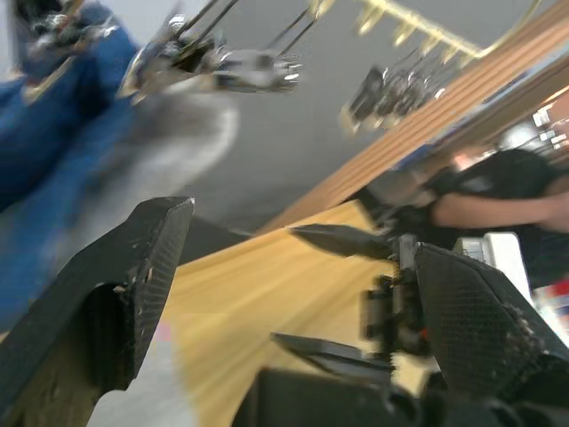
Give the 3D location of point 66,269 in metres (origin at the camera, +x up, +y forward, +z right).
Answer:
(-0.010, 0.064, -0.040)

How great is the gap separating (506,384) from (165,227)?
7.5 centimetres

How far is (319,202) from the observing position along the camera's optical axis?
623 mm

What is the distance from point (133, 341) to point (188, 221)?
1.53 inches

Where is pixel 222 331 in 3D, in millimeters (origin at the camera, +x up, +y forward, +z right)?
(-107, 320, -55)

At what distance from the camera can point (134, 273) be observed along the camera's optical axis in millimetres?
62

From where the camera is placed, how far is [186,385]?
0.885 feet

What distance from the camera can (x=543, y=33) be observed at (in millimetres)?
409

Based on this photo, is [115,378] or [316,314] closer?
[115,378]

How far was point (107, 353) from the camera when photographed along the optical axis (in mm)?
65

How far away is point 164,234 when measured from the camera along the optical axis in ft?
0.249

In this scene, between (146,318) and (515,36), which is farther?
(515,36)

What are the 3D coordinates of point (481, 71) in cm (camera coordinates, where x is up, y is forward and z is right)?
(19.2, 45.8, 26.7)

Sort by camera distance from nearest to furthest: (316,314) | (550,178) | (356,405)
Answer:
(356,405), (316,314), (550,178)

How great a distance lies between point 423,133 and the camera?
0.550 metres

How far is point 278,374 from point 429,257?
6.5 cm

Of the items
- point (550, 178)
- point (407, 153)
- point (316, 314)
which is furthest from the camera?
point (550, 178)

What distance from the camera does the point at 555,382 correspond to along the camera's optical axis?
0.060 meters

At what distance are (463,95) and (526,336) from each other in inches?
20.37

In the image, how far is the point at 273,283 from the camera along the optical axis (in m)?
0.398

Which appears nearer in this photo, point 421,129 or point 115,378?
point 115,378

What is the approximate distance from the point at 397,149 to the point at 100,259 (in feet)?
1.818
